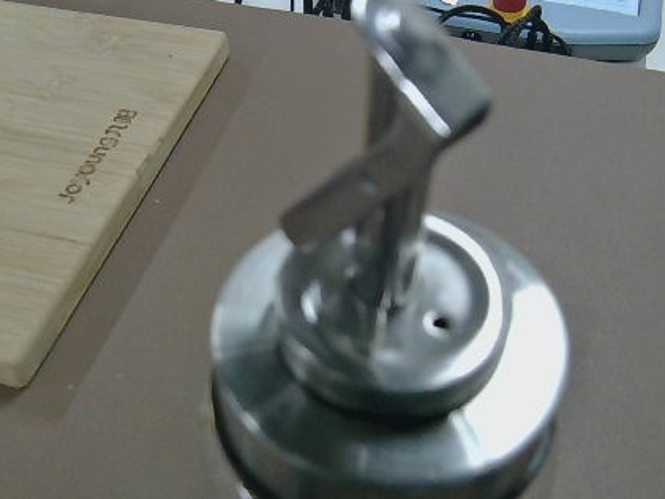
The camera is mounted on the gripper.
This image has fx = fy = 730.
- point x=296, y=237 camera distance: 11.2 cm
- 3D distance between point x=0, y=147 and point x=21, y=474: 16.9 cm
- point x=296, y=237 ↔ point x=624, y=398 distance: 21.8 cm
- viewer distance to point x=0, y=147: 35.6 cm
